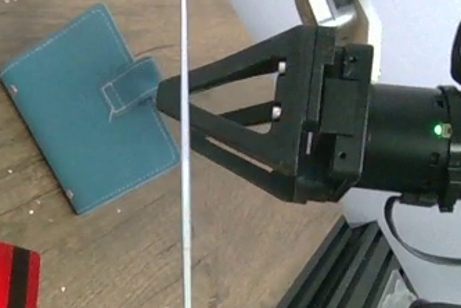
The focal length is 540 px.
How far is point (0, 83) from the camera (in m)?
0.345
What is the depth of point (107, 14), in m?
0.311
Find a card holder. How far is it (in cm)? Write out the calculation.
Location: (83, 96)
Opposite edges: (56, 34), (141, 183)
Apparent size = √((141 - 56)² + (183 - 34)²) = 172 px
Real size ≈ 10.2 cm
Depth = focal length × real size / apparent size = 540 × 10.2 / 172 = 32.0 cm
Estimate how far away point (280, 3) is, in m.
0.679
